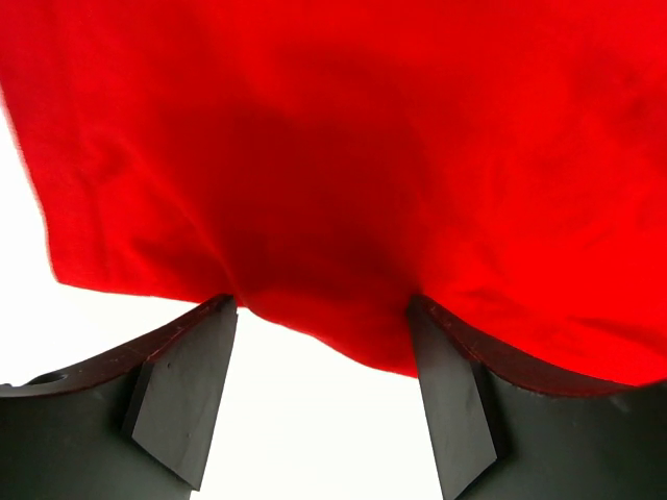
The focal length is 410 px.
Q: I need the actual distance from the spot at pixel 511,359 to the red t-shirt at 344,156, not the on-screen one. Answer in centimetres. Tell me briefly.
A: My estimate is 7.2 centimetres.
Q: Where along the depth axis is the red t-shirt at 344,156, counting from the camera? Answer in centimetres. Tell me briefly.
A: Approximately 12.1 centimetres.
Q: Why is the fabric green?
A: The fabric isn't green; it's red.
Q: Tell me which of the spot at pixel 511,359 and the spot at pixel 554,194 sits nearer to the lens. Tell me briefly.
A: It's the spot at pixel 511,359.
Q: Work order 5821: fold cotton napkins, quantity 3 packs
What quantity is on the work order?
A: The work order lists a quantity of 3 packs.
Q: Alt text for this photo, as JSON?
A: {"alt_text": "Two dark gripper fingers at the edge of a piece of red cloth on a white surface"}
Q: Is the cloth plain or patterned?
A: Plain, with soft creases
